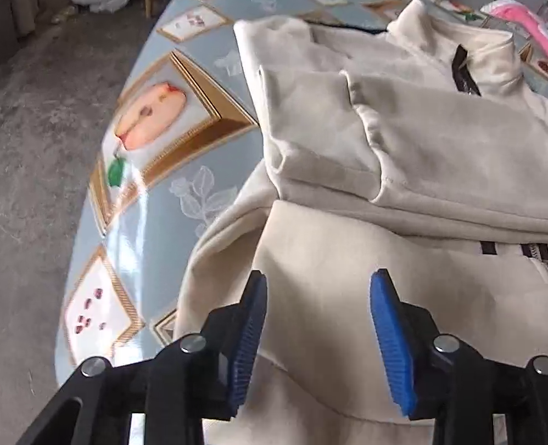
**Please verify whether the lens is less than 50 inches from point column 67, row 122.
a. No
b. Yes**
b

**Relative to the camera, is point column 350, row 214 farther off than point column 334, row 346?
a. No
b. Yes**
b

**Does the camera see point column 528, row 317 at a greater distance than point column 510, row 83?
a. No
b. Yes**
a

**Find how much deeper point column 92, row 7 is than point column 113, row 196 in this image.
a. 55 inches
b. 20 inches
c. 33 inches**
c

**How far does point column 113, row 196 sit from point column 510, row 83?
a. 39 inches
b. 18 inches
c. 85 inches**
b

